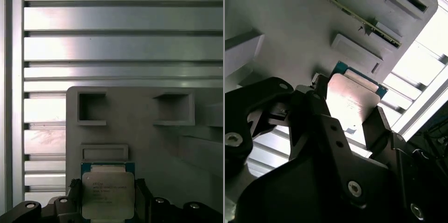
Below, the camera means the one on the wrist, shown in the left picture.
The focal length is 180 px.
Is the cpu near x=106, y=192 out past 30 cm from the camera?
No
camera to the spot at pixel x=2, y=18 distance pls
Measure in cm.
I'd estimate 22.6 cm.
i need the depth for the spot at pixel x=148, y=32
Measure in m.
Maybe 0.247 m.
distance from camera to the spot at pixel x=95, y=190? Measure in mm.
That's 147 mm.
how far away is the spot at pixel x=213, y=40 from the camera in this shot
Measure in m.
Depth: 0.253 m.
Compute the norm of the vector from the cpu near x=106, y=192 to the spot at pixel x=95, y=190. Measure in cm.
Just about 0.9 cm.
